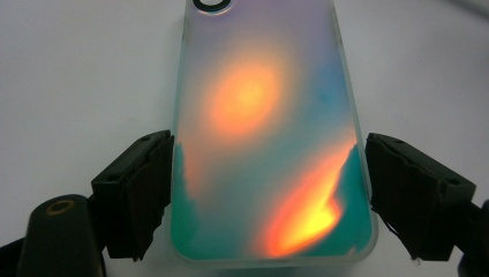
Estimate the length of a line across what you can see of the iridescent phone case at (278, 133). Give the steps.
Physical size ~ 6.5 cm
Opposite edges: (177, 133), (359, 133)
Size in the image = 359 - 177 = 182 px
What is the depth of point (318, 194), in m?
0.082
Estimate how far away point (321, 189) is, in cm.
8.2
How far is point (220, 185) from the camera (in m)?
0.084
